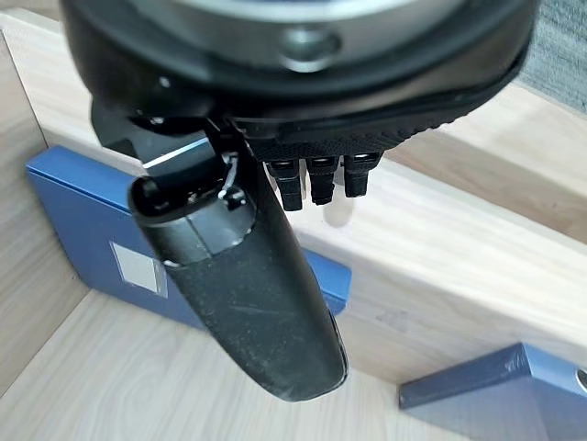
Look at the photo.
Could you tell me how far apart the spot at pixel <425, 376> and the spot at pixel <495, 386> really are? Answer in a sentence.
It's about 12.2 centimetres.
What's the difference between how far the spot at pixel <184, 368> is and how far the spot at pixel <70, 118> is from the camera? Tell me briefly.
Roughly 14.0 centimetres farther from the camera.
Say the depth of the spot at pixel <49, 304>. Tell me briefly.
About 33.5 centimetres from the camera.
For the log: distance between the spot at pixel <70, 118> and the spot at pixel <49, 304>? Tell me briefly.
23.9 centimetres
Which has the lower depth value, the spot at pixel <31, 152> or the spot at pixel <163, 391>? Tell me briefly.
The spot at pixel <31, 152>, I think.
